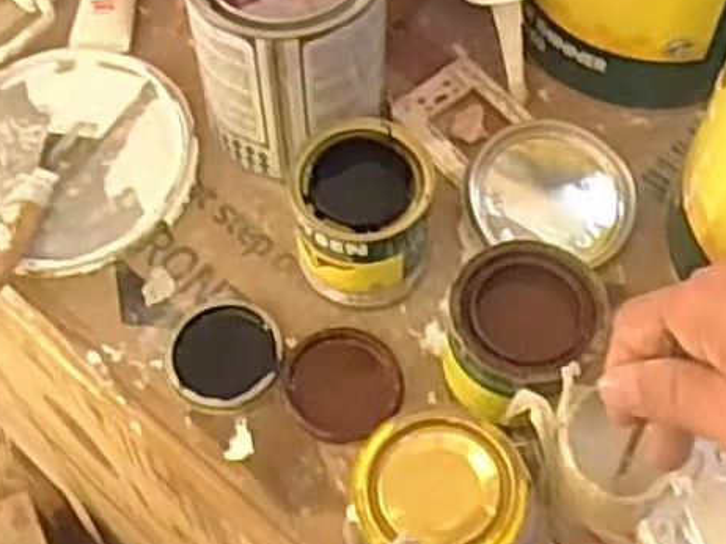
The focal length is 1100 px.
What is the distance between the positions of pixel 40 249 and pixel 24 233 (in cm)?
2.2

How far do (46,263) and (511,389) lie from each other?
0.270 meters

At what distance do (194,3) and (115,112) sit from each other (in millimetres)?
128

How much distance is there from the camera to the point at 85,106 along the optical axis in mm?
650

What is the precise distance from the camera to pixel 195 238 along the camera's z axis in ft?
2.027

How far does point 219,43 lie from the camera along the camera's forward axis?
21.46 inches

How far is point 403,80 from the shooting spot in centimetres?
66.5

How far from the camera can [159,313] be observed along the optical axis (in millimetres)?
599

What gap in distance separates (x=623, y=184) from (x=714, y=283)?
0.271 metres

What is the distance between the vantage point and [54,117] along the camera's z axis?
2.125ft

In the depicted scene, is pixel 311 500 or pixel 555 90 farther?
pixel 555 90

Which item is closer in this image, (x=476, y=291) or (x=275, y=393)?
(x=476, y=291)

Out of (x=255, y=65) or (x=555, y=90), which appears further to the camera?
(x=555, y=90)

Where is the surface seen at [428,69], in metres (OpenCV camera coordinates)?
(0.040, -0.125, 0.676)

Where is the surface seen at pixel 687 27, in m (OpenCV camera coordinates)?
(0.176, -0.132, 0.597)

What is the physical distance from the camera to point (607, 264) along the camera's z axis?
1.998 ft

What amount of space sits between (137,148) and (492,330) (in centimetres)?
24.8

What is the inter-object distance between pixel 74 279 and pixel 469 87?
256 mm

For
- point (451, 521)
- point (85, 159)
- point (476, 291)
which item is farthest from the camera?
point (85, 159)

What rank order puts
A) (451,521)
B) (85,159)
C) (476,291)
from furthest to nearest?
(85,159)
(476,291)
(451,521)

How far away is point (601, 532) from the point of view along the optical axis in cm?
48.6

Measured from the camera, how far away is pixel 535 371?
0.518 metres

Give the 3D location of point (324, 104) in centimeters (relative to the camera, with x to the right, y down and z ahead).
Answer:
(-2.0, -8.8, 57.7)
